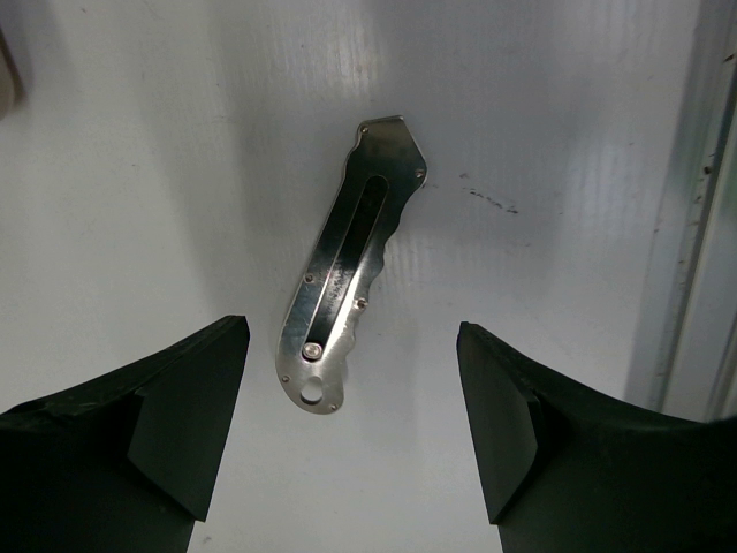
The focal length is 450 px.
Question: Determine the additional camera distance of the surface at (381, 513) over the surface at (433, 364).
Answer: 5.4 cm

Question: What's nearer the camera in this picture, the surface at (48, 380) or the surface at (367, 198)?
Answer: the surface at (367, 198)

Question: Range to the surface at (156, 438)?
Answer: 8.8 cm

